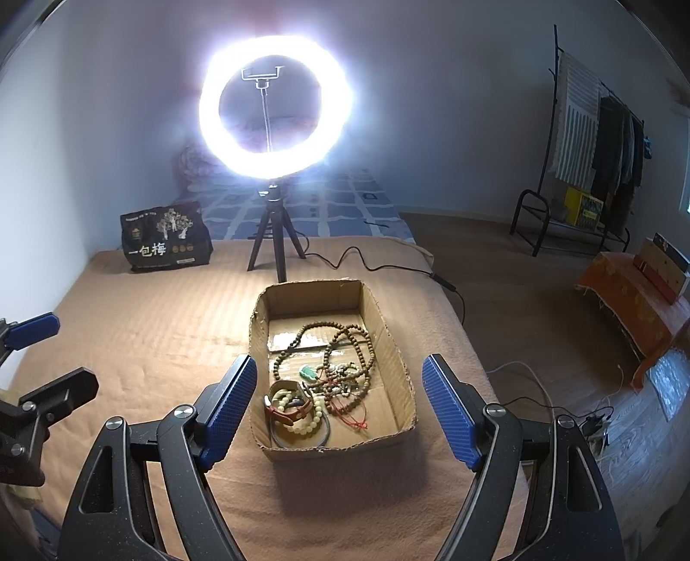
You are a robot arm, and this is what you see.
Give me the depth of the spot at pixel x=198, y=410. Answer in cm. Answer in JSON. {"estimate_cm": 7.1}
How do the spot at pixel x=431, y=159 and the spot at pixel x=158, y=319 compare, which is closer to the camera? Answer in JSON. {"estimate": "spot at pixel x=158, y=319"}
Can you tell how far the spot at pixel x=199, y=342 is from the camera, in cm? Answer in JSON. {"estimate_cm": 38.7}
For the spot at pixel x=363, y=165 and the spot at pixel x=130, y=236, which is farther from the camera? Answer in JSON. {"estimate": "spot at pixel x=363, y=165"}
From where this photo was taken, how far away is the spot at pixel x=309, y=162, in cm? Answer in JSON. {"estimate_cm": 41.0}
